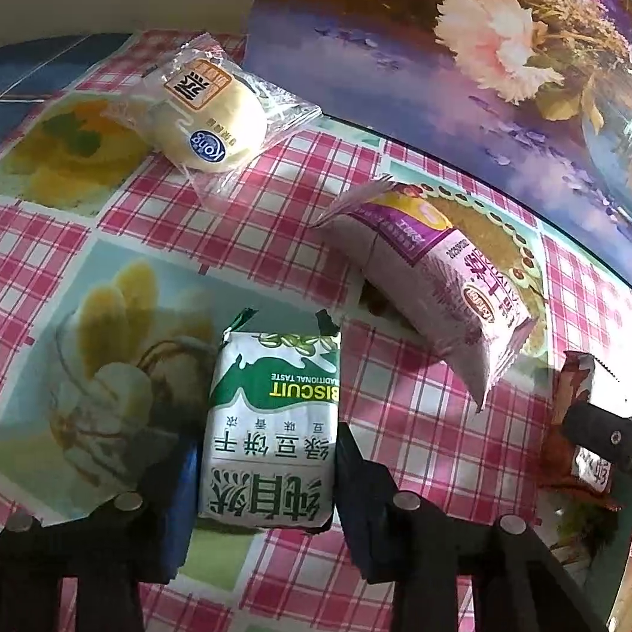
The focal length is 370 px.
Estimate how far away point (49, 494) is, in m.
0.115
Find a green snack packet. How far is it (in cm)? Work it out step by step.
Location: (275, 388)
Edges: (208, 414), (336, 422)
Size in the image = sqrt((336 - 208)^2 + (422 - 414)^2) = 128 px
Actual size: about 3.9 cm
Distance from the camera = focal length * actual size / size in the image = 370 * 3.9 / 128 = 11.3 cm
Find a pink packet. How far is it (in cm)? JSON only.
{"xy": [408, 250], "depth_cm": 12.8}
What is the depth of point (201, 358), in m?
0.141
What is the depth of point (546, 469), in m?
0.128
